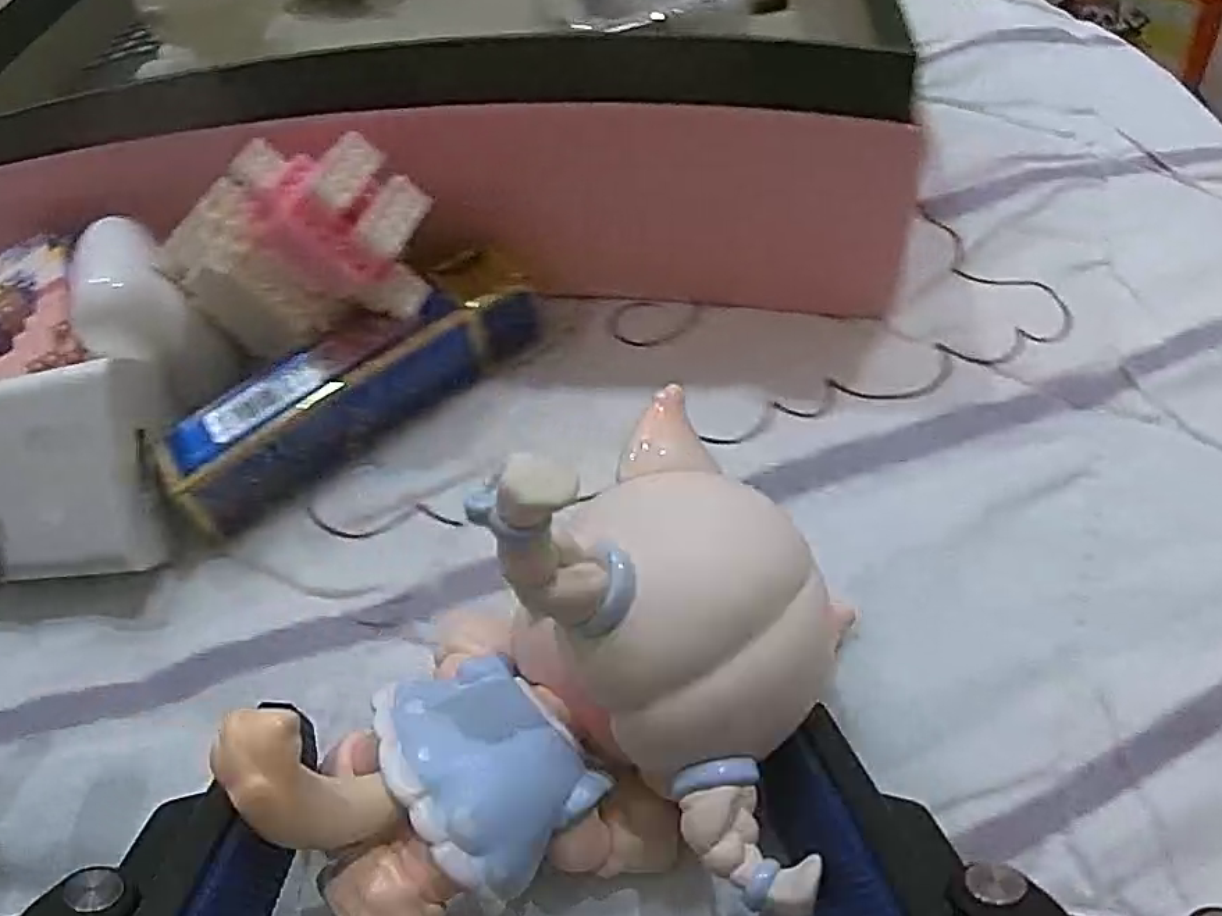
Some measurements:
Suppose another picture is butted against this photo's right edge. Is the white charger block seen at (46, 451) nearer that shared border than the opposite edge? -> no
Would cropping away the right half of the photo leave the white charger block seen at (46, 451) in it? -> yes
